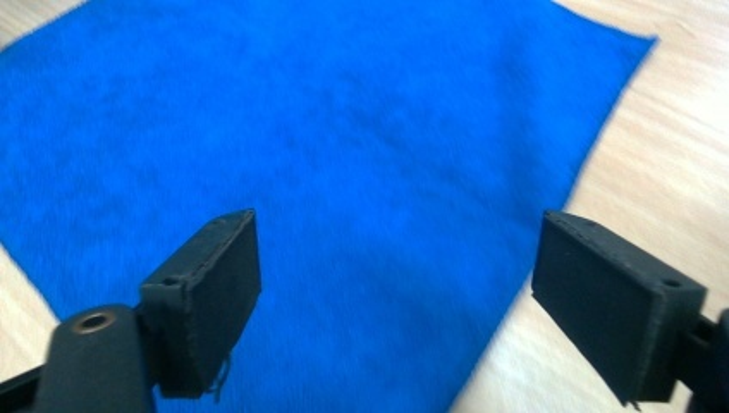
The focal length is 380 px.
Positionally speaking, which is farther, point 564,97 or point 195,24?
point 195,24

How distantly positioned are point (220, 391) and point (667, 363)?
0.432 feet

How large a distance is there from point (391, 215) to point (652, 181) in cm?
12.4

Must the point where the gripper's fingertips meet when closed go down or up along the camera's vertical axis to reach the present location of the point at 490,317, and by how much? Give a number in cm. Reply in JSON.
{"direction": "down", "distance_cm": 3.7}

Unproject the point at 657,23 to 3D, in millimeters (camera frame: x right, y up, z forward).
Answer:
(176, 110, 223)

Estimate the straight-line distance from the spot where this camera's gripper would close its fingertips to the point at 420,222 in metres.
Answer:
0.053

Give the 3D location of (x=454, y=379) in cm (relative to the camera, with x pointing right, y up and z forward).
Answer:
(3.3, -6.3, 13.6)

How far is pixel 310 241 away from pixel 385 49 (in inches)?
4.79

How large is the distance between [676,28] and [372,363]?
0.259 metres

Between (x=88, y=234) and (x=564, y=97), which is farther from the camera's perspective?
(x=564, y=97)

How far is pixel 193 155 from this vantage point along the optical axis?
0.594ft

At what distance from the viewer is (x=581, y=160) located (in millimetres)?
178

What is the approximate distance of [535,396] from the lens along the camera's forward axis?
13.4 cm

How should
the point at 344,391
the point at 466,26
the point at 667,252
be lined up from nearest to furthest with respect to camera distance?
the point at 344,391, the point at 667,252, the point at 466,26

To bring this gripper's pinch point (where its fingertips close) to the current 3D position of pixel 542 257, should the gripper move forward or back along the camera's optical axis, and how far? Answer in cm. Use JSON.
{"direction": "back", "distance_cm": 2.1}

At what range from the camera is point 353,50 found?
211mm

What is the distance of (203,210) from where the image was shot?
0.168 metres

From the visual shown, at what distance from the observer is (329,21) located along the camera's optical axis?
22.3 centimetres

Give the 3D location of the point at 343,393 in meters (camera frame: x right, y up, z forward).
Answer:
(-0.007, -0.067, 0.134)

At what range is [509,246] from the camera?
0.518 ft

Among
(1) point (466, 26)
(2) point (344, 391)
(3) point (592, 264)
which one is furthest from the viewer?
(1) point (466, 26)

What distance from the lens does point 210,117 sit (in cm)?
19.1

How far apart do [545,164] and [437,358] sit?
10.3 centimetres

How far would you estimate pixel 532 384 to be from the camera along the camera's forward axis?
0.135 m

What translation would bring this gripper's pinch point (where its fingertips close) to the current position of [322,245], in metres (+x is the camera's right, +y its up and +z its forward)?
(-0.026, -0.010, 0.047)

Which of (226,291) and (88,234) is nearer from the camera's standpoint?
(226,291)
